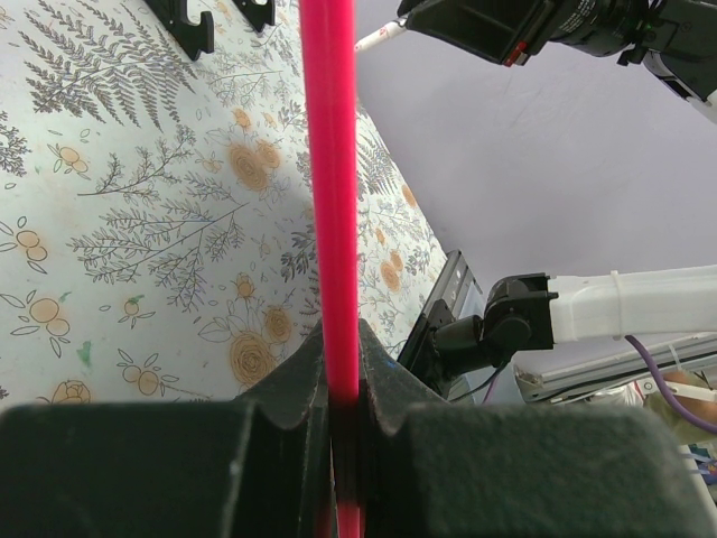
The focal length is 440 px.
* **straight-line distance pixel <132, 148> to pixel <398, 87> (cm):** 53
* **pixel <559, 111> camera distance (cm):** 65
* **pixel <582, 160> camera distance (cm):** 66
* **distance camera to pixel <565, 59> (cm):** 62
